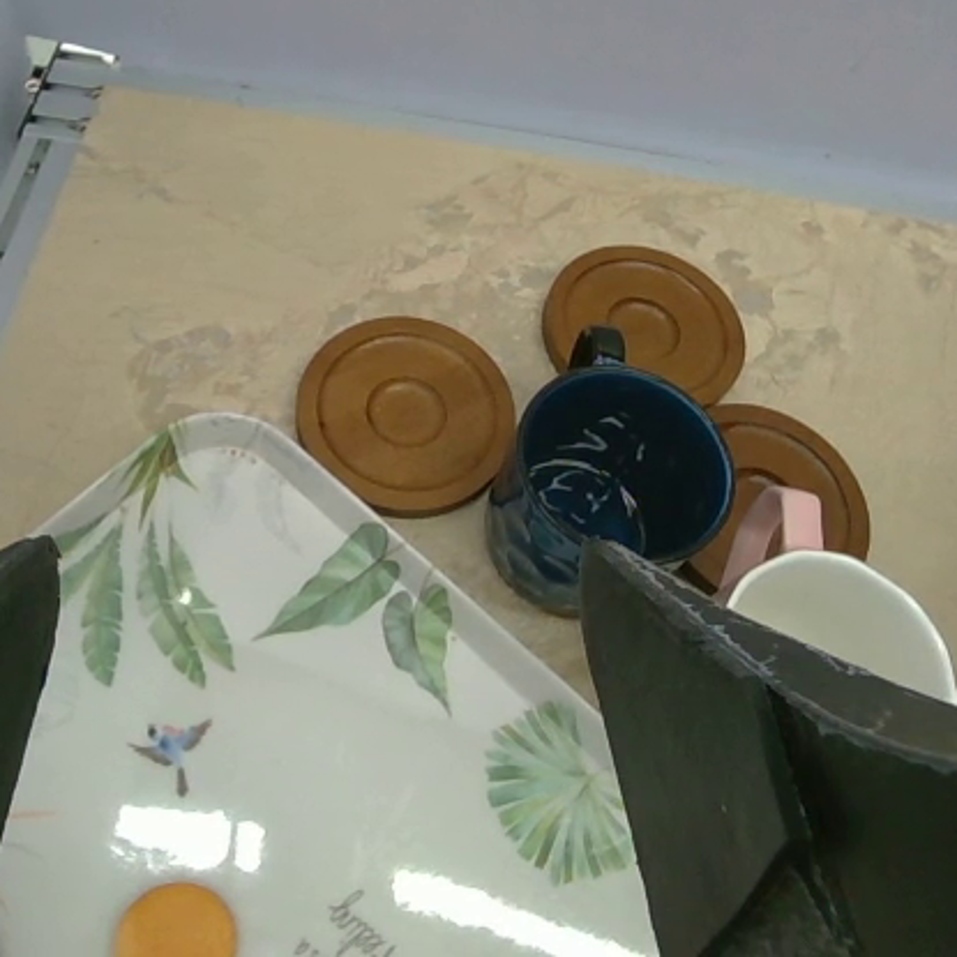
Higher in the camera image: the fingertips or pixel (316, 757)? The fingertips.
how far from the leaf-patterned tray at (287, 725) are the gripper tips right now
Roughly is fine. ~25 cm.
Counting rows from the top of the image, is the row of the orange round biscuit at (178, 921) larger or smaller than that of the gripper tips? Larger.
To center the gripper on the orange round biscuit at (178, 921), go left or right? Left.
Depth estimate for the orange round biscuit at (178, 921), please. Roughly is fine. ~33 cm.
